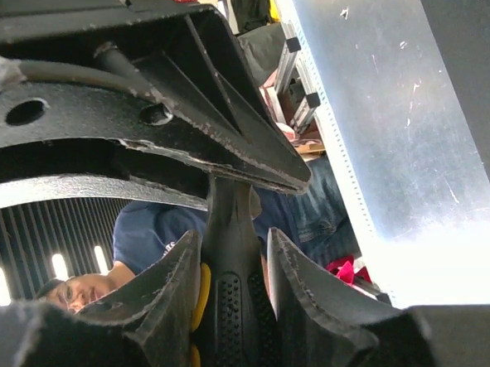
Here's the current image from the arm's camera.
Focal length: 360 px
1. lateral delta fingertips to the yellow-capped tool handle
Probably 0.1 inches right.
